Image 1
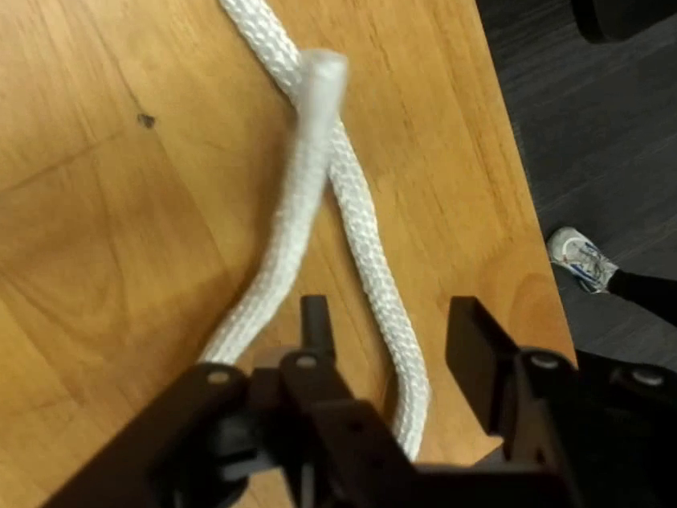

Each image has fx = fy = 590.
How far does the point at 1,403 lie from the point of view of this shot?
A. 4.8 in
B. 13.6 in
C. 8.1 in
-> C
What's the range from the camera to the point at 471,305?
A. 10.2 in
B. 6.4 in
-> B
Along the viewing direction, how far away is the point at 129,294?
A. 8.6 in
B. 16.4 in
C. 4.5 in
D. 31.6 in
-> A
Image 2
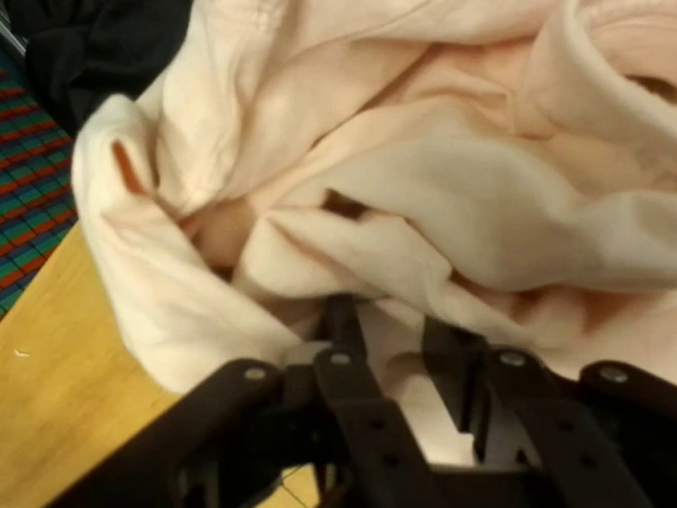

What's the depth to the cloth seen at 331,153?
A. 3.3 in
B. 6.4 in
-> B
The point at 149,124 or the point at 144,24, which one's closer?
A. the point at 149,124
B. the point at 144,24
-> A
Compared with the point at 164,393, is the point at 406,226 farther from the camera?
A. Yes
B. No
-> B
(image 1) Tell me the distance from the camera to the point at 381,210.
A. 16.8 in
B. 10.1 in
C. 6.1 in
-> B
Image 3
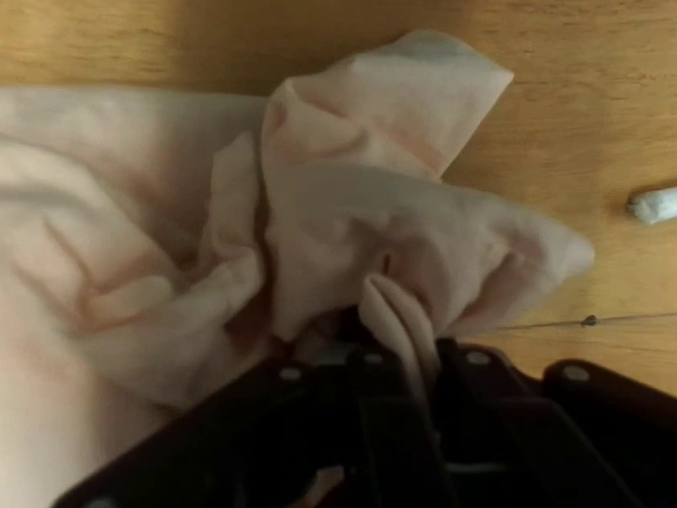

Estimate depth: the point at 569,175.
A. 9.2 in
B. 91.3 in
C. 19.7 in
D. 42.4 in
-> A
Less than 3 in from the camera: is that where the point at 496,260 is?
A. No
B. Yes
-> A
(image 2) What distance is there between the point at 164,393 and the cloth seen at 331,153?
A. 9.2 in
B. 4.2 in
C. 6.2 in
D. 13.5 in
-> C
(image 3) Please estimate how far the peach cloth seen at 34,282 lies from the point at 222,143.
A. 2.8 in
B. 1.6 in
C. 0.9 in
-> A
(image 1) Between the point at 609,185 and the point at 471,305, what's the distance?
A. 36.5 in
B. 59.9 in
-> B
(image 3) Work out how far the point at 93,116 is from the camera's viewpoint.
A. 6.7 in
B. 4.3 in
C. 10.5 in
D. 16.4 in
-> A
